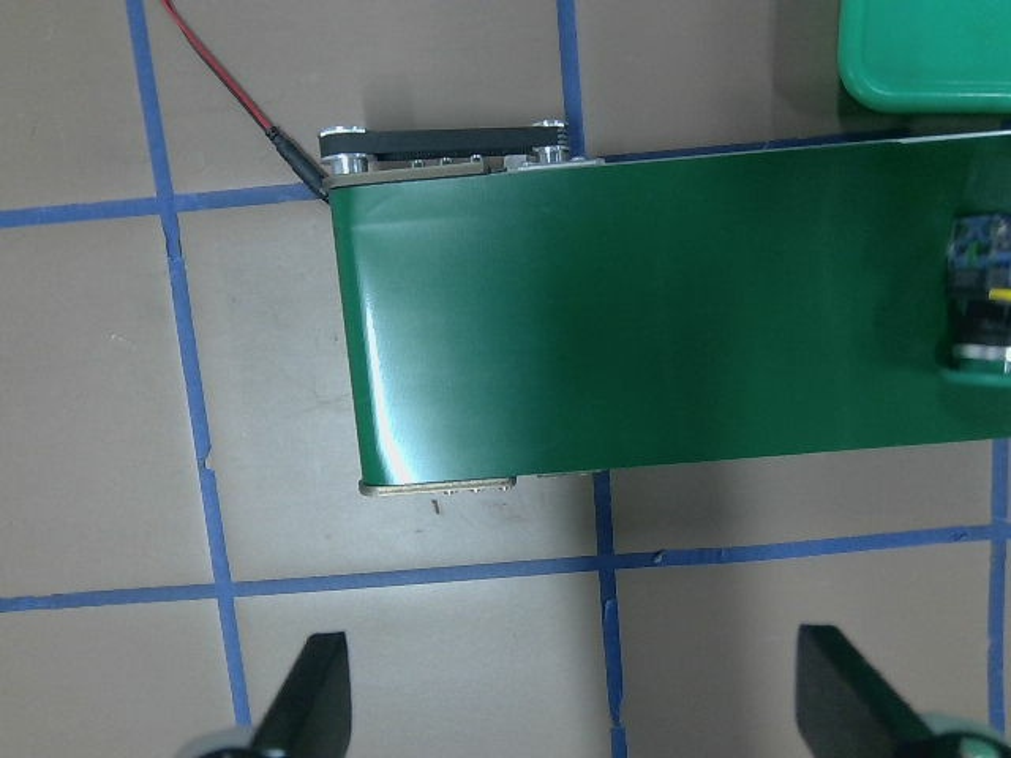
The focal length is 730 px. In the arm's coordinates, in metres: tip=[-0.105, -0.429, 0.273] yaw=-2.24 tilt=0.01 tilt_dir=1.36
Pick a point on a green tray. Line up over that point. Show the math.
Green tray: pixel (913, 56)
Where the gripper would land: (542, 447)
Offset right in the picture: about 0.209 m
Offset up in the picture: about 0.203 m
Picture right, in the arm's axes = (cos(yaw), sin(yaw)) = (cos(-2.24), sin(-2.24)) = (-0.620, -0.784)
Picture up, in the arm's axes = (-sin(yaw), cos(yaw)) = (0.784, -0.620)
Move = offset right * picture right + offset up * picture up = 0.209 * (-0.620, -0.784) + 0.203 * (0.784, -0.620) = (0.030, -0.290) m
New position = tip + move = (-0.105, -0.429) + (0.030, -0.290) = (-0.075, -0.719) m
Distance to move = sqrt(0.030^2 + (-0.290)^2) = 0.292 m
Already lined up (within 0.02 m)? 0.292 >= 0.02, so no
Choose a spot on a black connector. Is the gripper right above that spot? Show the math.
Black connector: pixel (304, 165)
Where the gripper would land: (542, 447)
Offset right in the picture: about -0.131 m
Offset up in the picture: about 0.151 m
Picture right, in the arm's axes = (cos(yaw), sin(yaw)) = (cos(-2.24), sin(-2.24)) = (-0.620, -0.784)
Picture up, in the arm's axes = (-sin(yaw), cos(yaw)) = (0.784, -0.620)
Move = offset right * picture right + offset up * picture up = -0.131 * (-0.620, -0.784) + 0.151 * (0.784, -0.620) = (0.200, 0.009) m
New position = tip + move = (-0.105, -0.429) + (0.200, 0.009) = (0.095, -0.420) m
Distance to move = sqrt(0.200^2 + 0.009^2) = 0.200 m
Lined up (within 0.02 m)? 0.200 >= 0.02, so no
